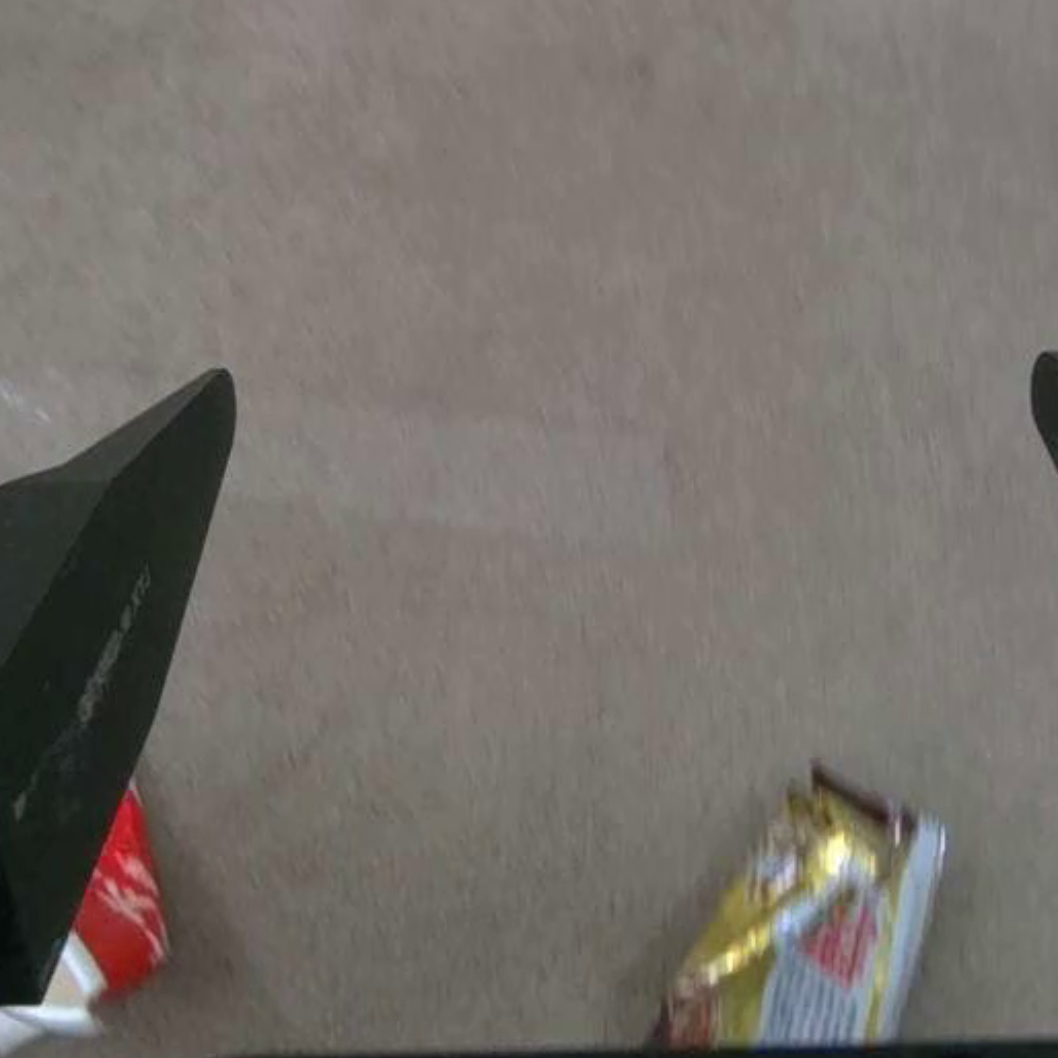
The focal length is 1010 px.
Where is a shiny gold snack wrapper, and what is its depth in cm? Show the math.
Location: (803, 925)
Edge pixels: (721, 896), (911, 984)
Apparent span = sqrt((911 - 721)^2 + (984 - 896)^2) = 209 px
Actual span: about 6.3 cm
Depth = focal length * actual span / apparent span = 1010 * 6.3 / 209 = 30.4 cm
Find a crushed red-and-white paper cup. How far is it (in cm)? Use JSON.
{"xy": [118, 898], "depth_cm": 31.8}
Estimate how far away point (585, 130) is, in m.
0.574
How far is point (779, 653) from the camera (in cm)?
39.4
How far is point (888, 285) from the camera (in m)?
0.505
